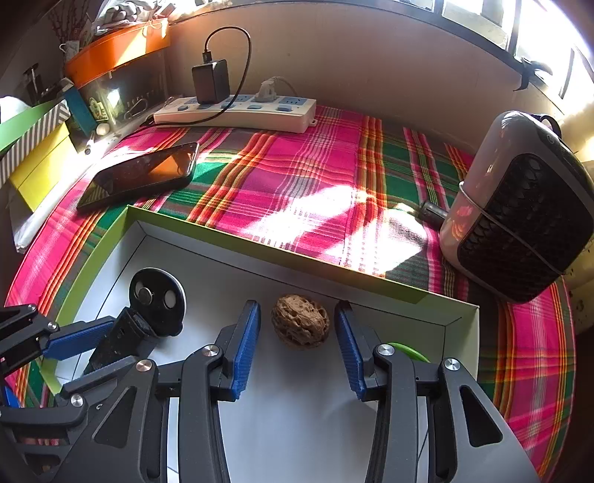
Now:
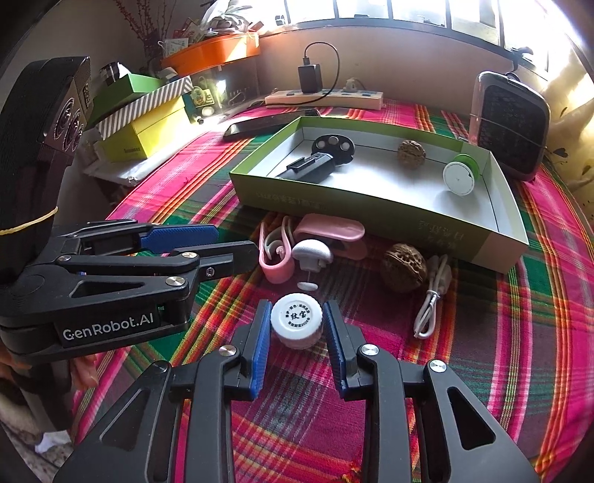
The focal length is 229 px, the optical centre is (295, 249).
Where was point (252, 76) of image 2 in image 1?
[159, 76]
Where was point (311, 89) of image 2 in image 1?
[209, 99]
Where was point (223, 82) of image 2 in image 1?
[116, 91]
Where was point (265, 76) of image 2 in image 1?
[177, 72]
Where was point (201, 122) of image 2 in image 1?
[87, 151]
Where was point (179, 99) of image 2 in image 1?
[61, 127]
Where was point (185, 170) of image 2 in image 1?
[42, 267]
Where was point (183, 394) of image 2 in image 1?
on the gripper
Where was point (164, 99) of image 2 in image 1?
[36, 141]
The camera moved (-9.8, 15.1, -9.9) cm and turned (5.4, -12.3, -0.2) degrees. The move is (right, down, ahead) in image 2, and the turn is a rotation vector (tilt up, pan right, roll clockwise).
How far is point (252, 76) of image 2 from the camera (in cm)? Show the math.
Match in image 1: (159, 76)
Lens distortion: too large to triangulate
Estimated depth ~ 51.7 cm
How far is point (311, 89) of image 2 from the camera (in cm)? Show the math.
Match in image 1: (209, 99)
Lens distortion: too large to triangulate
Estimated depth ~ 40.6 cm
